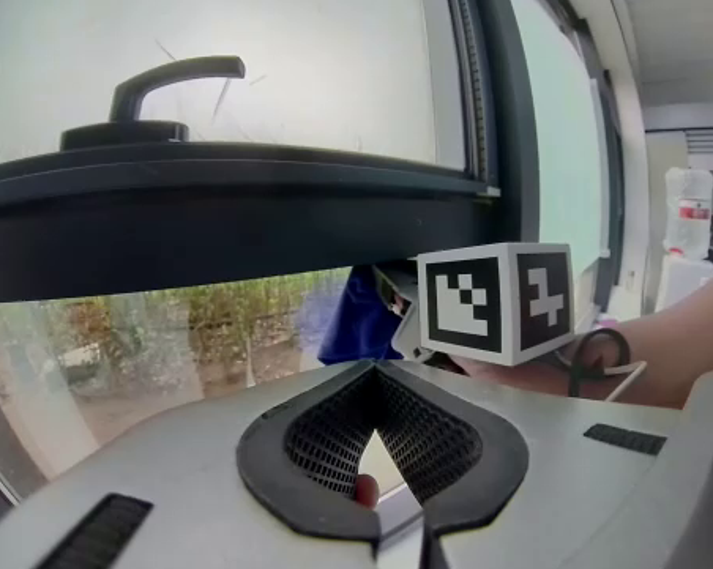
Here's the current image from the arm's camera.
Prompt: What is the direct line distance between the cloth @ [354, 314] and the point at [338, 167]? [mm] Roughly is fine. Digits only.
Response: 189

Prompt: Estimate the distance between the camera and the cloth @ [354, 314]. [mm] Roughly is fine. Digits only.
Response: 313

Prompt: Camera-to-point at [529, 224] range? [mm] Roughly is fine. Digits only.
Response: 282

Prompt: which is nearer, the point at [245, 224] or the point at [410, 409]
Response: point at [410, 409]

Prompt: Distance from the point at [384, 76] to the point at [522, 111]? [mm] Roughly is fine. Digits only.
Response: 205

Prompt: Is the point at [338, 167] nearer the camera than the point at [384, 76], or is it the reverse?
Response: point at [338, 167]

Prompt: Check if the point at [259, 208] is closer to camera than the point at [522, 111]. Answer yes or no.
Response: yes

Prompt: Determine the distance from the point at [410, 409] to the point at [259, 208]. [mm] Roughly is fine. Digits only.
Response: 164

